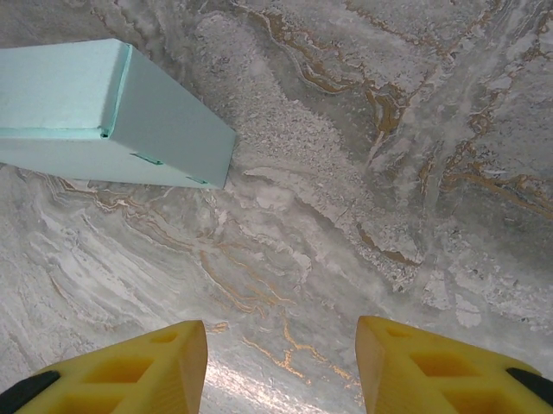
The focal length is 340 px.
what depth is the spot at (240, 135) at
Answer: About 0.229 metres from the camera.
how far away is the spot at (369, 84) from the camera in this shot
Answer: Maybe 0.207 metres.
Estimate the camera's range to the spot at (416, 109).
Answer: It's about 0.196 metres away.
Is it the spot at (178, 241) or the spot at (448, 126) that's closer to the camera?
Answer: The spot at (448, 126) sits closer.
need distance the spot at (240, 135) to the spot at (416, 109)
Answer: About 0.112 metres, straight-line.
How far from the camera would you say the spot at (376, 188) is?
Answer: That's 0.197 metres.
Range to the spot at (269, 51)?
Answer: Estimated at 0.231 metres.
